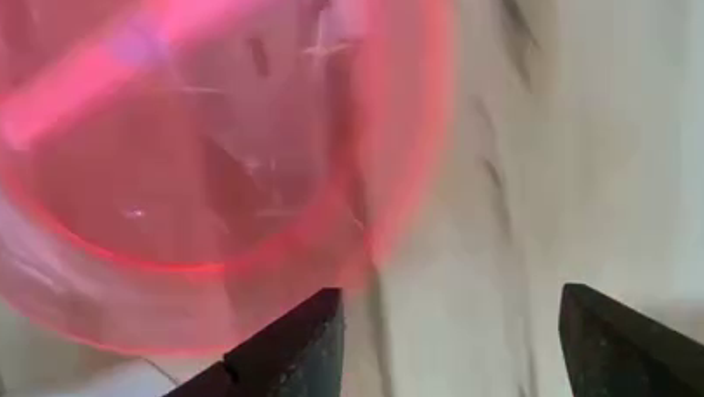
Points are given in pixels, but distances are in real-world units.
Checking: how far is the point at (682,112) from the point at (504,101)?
approx 0.038 m
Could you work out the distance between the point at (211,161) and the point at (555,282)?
The distance is about 0.092 m.
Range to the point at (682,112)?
Around 0.115 m.
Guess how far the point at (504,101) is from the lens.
Around 0.125 m.
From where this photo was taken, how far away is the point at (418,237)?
The depth is 0.139 m.
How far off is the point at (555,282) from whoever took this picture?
That's 0.132 m.
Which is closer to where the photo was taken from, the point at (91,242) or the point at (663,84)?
The point at (663,84), it seems.
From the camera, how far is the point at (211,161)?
About 0.151 m from the camera.
